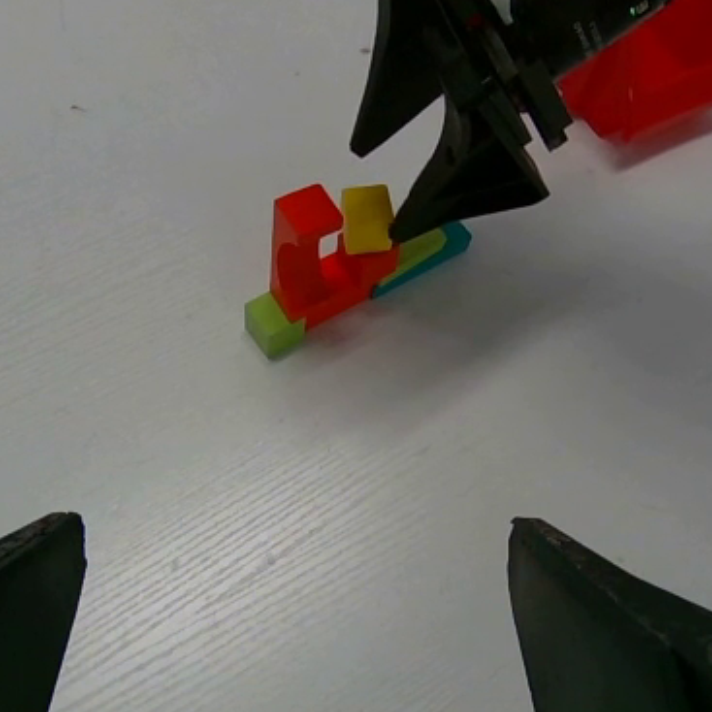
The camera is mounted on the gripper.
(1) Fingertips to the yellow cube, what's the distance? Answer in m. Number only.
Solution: 0.284
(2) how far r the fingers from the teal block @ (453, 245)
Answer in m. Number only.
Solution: 0.356
